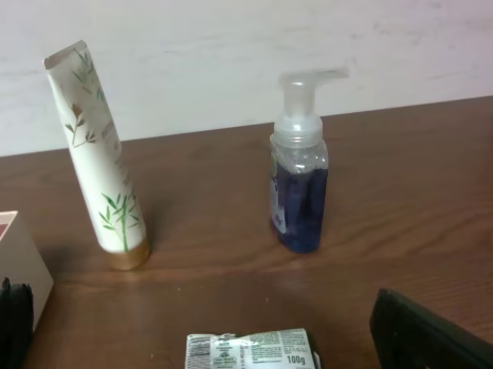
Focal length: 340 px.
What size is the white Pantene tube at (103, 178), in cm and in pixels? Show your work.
True size ≈ 20.8 cm
Endpoints: (65, 49), (131, 268)
Apparent size = √((131 − 65)² + (268 − 49)²) = 229 px
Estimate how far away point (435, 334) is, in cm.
7.1
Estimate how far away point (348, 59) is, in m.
0.563
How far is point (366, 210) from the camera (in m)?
0.383
